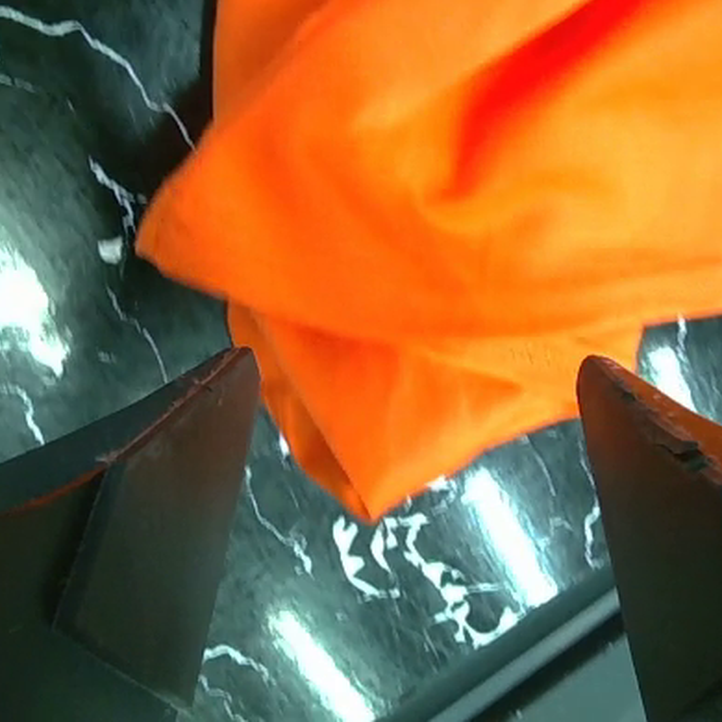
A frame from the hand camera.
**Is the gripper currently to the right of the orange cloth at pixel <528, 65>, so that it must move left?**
no

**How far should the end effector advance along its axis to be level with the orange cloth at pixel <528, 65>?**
Roughly 75 millimeters ahead of the tips.

